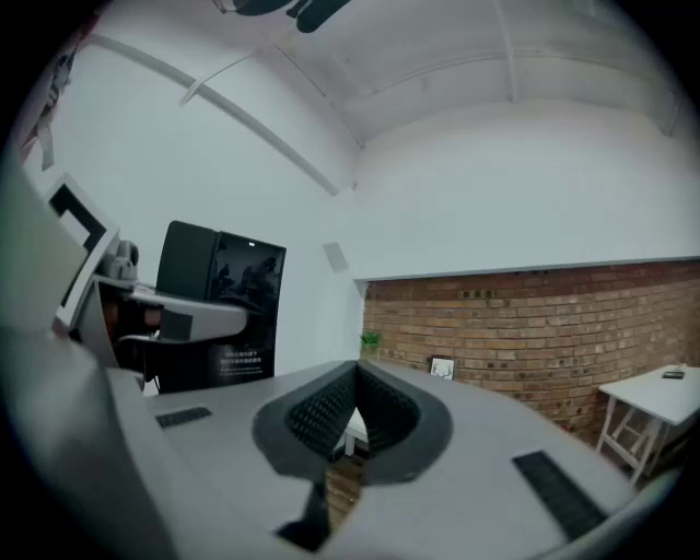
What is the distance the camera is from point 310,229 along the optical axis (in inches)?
44.27

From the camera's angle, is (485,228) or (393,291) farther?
(393,291)

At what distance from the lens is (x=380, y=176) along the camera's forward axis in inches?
52.66

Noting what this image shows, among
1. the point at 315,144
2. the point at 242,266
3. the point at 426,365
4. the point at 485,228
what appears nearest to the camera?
the point at 242,266

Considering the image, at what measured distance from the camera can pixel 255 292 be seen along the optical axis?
0.14 metres

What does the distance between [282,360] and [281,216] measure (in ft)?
2.82

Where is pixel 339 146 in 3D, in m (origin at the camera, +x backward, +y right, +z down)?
(-1.379, -0.147, -1.323)

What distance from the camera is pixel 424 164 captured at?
1.09 meters

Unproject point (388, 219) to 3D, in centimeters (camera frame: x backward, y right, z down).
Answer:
(-116.8, 25.5, -44.1)

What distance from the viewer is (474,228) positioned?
31.66 inches

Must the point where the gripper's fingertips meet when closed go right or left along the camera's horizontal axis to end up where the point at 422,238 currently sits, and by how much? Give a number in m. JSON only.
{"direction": "right", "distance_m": 0.438}

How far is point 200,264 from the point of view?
10.9 centimetres

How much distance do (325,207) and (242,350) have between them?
1309 millimetres

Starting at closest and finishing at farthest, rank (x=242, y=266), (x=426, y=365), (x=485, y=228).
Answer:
(x=242, y=266)
(x=485, y=228)
(x=426, y=365)

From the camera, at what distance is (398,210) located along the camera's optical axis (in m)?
1.14

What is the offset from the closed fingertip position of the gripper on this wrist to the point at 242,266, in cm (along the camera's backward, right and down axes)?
(-2.7, -9.6, -6.4)

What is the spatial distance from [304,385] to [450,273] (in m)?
0.99

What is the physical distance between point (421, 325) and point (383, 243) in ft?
2.02

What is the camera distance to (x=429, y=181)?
103.9 cm

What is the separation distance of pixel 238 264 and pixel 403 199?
124.8 centimetres

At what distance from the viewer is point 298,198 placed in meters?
1.05

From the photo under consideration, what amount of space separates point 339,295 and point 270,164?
3.333 ft

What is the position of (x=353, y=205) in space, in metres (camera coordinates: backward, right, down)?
(-1.384, -0.005, -0.651)

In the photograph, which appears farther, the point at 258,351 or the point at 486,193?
the point at 486,193

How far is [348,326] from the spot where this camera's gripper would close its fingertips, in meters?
1.07

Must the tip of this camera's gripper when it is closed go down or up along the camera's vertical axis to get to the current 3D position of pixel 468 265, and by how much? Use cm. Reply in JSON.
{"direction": "up", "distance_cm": 12.6}

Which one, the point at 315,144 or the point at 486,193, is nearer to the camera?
the point at 486,193
